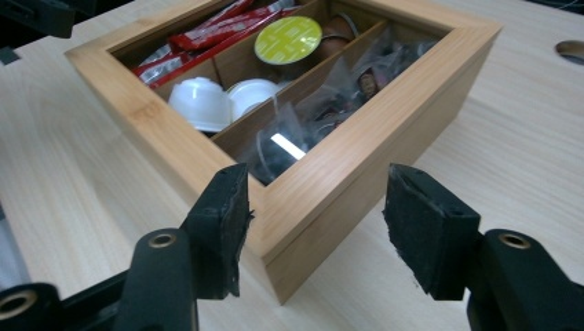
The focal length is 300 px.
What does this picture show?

A robot gripper's two black fingers are open near the corner of a wooden box on a light wood-grain table, with capsules and red packets in the box's compartments.

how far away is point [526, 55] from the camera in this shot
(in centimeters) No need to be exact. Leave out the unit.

33

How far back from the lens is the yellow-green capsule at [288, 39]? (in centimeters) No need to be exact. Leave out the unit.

23

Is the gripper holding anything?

No, its fingers are open with nothing gripped between them.

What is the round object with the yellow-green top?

It looks like a drink capsule with a foil lid.

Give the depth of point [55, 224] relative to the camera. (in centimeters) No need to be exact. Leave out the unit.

24

